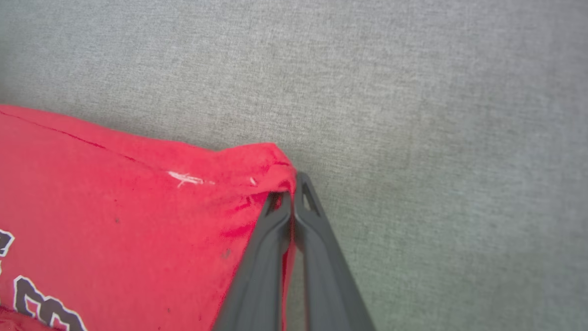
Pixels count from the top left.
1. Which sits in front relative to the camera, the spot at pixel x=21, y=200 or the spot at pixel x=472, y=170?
The spot at pixel x=472, y=170
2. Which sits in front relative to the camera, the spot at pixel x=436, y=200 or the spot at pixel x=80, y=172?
The spot at pixel x=436, y=200
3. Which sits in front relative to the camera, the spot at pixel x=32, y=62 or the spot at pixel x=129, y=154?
The spot at pixel x=129, y=154
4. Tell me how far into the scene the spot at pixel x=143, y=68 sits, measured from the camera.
165 mm
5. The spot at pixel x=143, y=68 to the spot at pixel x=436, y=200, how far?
202 mm
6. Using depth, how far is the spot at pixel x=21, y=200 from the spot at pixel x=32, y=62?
118 mm
